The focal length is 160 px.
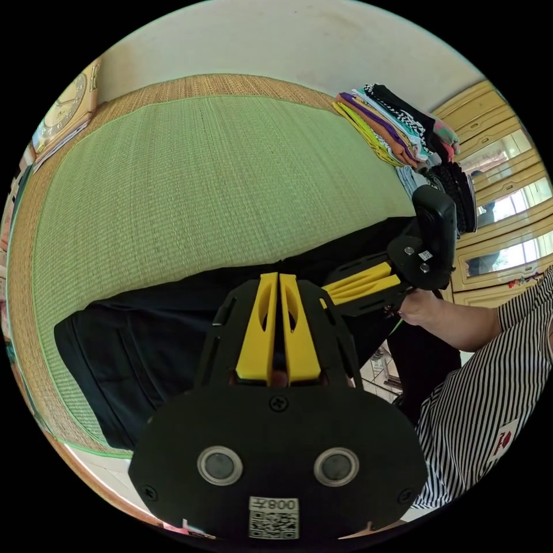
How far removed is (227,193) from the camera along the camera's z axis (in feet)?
0.95

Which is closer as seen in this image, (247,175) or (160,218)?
(160,218)

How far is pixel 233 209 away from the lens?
0.29 meters

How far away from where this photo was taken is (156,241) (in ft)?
0.76

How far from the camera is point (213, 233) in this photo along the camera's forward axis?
0.885 feet

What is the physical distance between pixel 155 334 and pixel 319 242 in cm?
35.6

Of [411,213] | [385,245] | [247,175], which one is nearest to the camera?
[247,175]

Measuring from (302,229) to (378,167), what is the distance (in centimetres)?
59.6

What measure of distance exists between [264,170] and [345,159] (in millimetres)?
342

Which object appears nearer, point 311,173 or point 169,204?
point 169,204

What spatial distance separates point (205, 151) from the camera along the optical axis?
280 mm

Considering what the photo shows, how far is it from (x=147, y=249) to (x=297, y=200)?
32.2 centimetres

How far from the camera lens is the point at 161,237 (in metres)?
0.23

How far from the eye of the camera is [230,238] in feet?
0.92

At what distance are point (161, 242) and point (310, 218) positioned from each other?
0.31m

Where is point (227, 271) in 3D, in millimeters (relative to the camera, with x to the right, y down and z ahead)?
(-84, -18, 263)

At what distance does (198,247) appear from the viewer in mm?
257

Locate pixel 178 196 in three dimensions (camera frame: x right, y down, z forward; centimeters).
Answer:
(-19.3, -16.5, 25.1)

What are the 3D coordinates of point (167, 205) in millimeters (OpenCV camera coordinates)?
(-209, -144, 243)

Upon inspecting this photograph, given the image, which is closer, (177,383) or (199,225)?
(177,383)

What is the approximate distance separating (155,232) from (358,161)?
691mm

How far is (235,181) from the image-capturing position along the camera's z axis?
0.978 feet

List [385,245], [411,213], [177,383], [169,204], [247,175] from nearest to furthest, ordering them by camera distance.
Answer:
[177,383], [169,204], [247,175], [385,245], [411,213]
